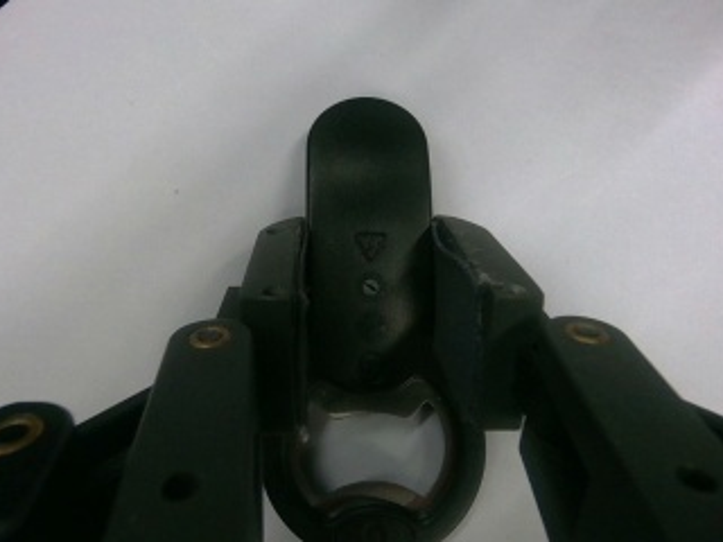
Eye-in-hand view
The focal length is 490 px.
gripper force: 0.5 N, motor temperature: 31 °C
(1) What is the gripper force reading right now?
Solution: The gripper force reads 0.5 N.
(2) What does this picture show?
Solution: A robot gripper is holding what looks like a black bottle opener over a plain, pale surface.
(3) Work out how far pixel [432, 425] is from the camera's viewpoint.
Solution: 9.3 cm from the camera.
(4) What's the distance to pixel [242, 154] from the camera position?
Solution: The depth is 11.5 cm.
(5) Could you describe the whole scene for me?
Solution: Two dark gripper jaws are closed around the sides of a black object with a rounded end and a metal-edged opening near the bottom of the view. It looks like a bottle opener. Behind it is a plain, pale surface with soft shadows.
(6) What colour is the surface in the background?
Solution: White or pale grey
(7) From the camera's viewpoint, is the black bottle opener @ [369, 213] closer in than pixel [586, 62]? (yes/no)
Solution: Yes
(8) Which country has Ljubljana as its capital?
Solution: Slovenia
